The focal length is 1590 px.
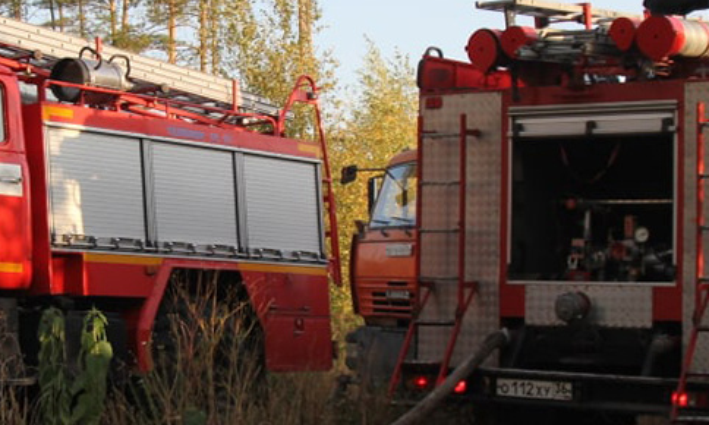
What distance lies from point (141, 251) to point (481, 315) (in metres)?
2.95

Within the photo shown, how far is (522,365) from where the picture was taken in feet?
37.4

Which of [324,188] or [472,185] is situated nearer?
[472,185]

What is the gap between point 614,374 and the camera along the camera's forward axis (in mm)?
11184

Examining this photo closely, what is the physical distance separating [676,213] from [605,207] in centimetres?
111

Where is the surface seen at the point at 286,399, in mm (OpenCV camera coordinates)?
(-444, 1210, 10350)

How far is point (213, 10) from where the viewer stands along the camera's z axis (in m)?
34.6

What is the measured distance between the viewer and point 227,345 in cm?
1349

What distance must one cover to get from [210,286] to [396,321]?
1.96 metres

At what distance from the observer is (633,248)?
37.5ft

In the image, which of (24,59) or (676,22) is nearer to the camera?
(676,22)

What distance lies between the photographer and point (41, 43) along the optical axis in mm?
12955

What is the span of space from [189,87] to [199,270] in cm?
187

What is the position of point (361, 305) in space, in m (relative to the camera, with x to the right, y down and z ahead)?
(0.06, 0.99, 17.08)

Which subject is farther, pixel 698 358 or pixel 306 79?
pixel 306 79

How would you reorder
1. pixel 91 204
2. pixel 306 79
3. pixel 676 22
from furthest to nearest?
pixel 306 79 > pixel 91 204 > pixel 676 22

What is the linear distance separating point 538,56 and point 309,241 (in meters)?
4.21

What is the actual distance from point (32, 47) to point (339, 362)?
7.34m

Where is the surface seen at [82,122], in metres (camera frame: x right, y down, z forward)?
(-2.15, -0.71, 12.46)

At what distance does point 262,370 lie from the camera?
13.4m

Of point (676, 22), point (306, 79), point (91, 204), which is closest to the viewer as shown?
point (676, 22)

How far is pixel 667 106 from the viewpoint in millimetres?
11055

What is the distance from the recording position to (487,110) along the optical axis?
11.8 metres
